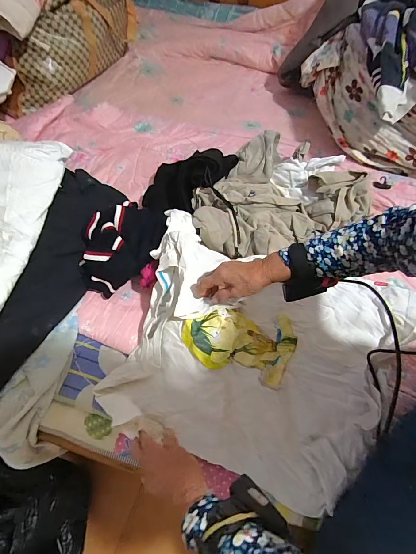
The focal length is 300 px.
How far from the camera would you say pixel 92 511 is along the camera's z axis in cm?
83.6

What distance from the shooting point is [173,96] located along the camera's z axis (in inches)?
43.95

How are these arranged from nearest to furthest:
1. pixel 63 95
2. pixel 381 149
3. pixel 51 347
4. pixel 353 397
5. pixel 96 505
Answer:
pixel 353 397
pixel 51 347
pixel 381 149
pixel 96 505
pixel 63 95

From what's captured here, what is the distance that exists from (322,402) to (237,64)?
1249mm

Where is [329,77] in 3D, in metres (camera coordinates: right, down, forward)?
(0.328, -0.538, 0.808)

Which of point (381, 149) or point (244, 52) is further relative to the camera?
point (244, 52)

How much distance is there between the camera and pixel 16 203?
2.092ft

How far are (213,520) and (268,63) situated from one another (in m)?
1.361

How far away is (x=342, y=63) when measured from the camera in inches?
30.79

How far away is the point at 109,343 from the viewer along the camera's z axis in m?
0.637

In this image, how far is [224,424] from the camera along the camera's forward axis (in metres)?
0.509

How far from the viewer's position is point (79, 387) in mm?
582

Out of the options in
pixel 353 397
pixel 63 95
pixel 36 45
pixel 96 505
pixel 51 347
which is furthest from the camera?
pixel 63 95

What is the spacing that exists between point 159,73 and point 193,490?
53.21 inches

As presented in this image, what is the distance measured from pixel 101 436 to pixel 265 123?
0.969 m

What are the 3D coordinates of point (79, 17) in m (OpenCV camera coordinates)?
(-0.423, -0.855, 0.986)

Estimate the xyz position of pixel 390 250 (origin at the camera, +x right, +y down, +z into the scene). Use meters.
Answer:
(0.247, -0.035, 0.403)

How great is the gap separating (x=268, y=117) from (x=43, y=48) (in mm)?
752

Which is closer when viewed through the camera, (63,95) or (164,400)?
(164,400)

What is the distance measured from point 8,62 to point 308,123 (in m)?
0.975

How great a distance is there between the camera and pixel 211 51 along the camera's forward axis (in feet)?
3.912

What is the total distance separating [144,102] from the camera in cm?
108.3

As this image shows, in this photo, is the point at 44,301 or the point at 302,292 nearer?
the point at 302,292
